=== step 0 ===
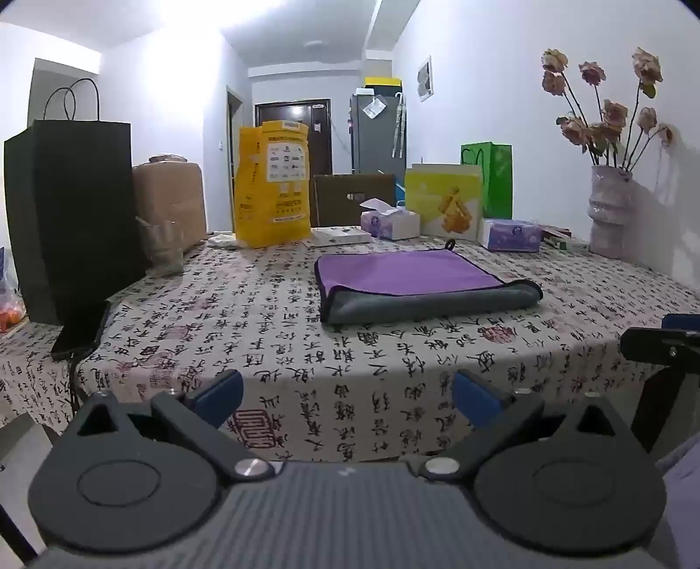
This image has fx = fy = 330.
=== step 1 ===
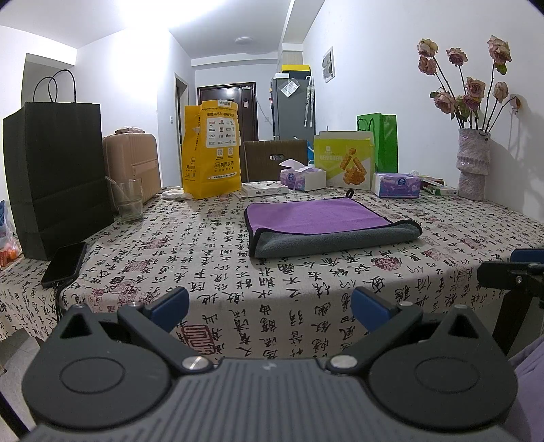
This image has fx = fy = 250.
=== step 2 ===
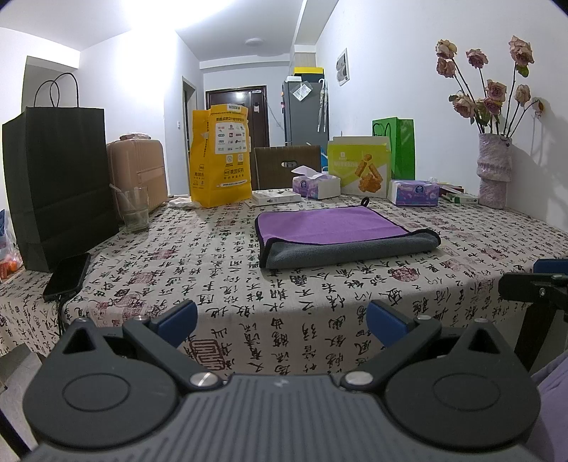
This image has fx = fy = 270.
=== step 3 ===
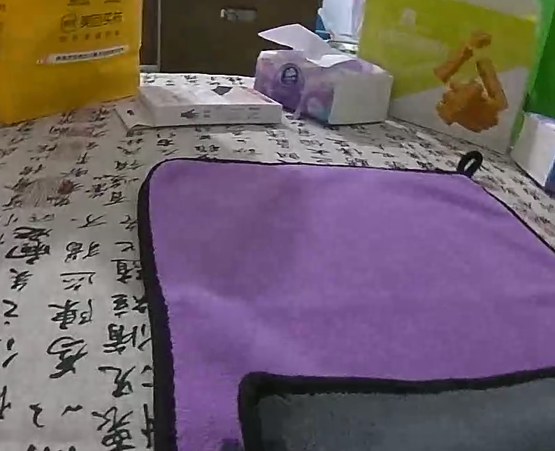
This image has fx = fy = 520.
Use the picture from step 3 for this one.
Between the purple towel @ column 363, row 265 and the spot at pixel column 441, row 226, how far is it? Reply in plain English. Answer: Close to 97 mm.
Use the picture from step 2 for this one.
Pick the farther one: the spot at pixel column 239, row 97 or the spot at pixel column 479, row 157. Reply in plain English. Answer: Farther: the spot at pixel column 239, row 97
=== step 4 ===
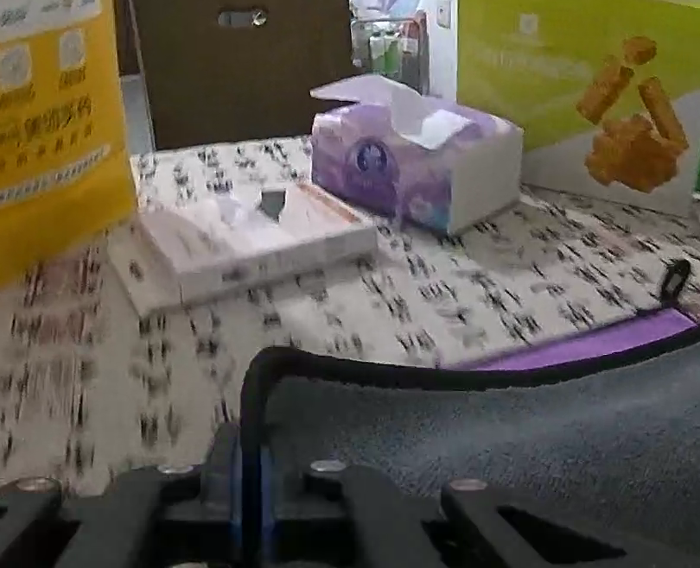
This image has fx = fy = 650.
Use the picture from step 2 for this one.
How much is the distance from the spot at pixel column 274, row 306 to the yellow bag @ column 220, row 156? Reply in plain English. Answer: It comes to 582 mm.
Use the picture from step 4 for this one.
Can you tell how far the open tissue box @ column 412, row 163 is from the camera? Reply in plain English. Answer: 435 mm.
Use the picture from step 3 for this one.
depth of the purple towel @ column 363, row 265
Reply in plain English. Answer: The purple towel @ column 363, row 265 sits about 293 mm away.
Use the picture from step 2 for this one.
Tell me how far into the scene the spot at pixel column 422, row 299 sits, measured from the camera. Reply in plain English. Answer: Around 291 mm.
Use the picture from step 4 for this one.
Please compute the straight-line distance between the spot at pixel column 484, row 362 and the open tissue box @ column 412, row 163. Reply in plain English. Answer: approx 166 mm
